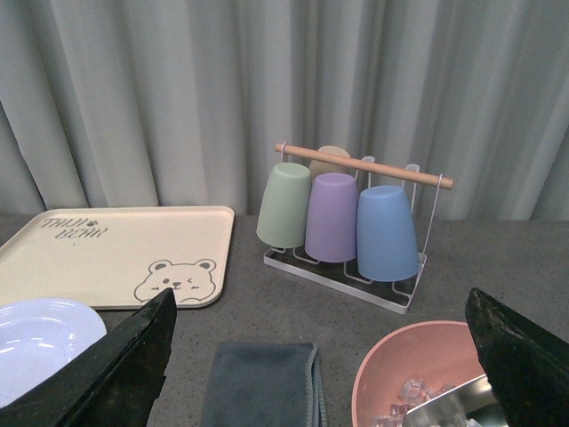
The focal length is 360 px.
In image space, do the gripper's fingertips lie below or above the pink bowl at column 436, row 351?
Above.
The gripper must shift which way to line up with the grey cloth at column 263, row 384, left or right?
Left.
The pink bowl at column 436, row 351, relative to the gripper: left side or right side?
Right.
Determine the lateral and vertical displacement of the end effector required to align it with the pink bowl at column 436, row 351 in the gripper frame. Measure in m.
0.138 metres to the right, then 0.213 metres down.
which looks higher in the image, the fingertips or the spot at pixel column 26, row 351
The fingertips.
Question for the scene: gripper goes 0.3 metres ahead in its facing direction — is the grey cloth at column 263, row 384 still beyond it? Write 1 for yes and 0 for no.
0
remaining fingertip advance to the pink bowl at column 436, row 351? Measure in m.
0.154 metres.
